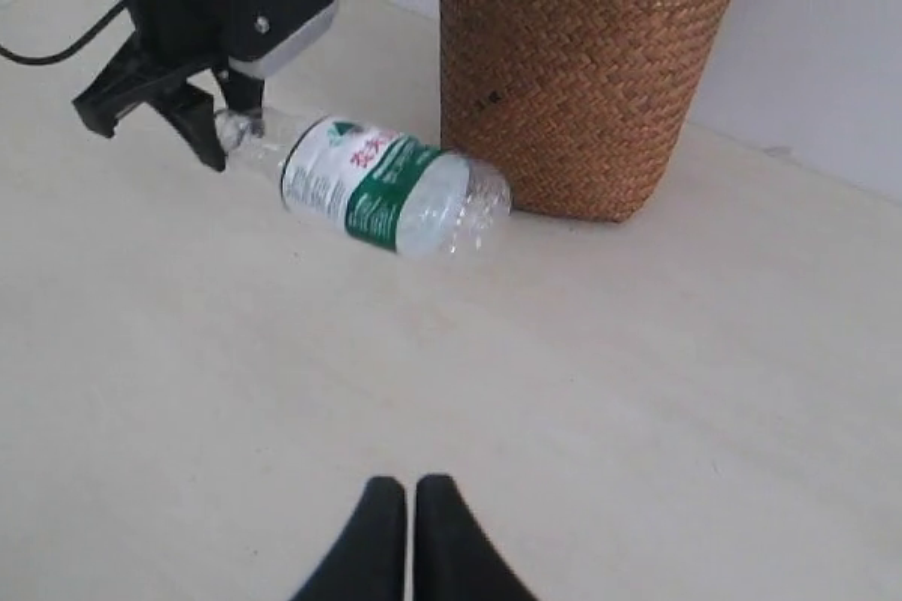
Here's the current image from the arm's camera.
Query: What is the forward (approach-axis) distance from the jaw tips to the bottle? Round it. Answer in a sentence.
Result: In the gripper's forward direction, the gap from the tips to the bottle measures 28 cm.
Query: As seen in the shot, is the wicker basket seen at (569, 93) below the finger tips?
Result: No.
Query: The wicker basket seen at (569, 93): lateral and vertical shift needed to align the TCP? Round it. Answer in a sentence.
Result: To aim the arm at the wicker basket, jog it 11 cm right and 5 cm up.
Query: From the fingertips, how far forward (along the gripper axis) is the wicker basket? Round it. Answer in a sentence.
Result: Along the tool axis, the wicker basket sits beyond the tool tip by 41 cm.
